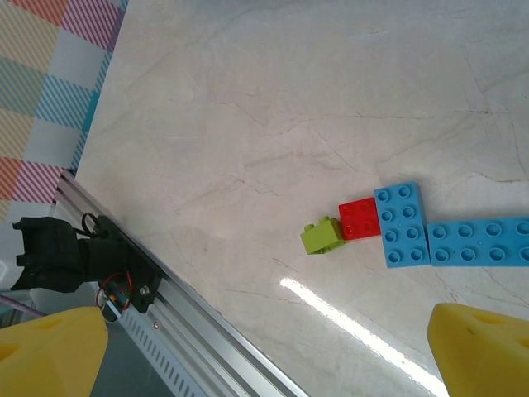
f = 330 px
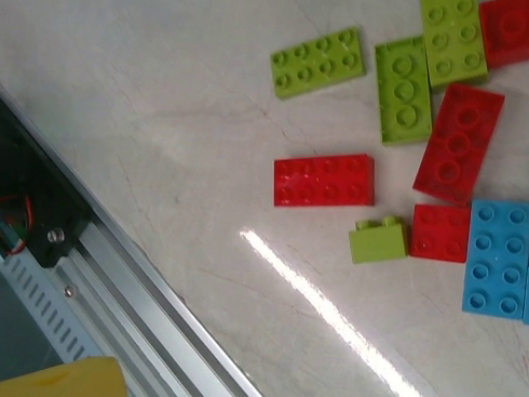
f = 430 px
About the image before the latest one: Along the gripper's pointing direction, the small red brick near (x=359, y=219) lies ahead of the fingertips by 0.17 m.
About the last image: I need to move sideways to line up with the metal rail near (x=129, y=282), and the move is 0.17 m left.
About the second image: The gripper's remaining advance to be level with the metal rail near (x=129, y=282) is 0.22 m.
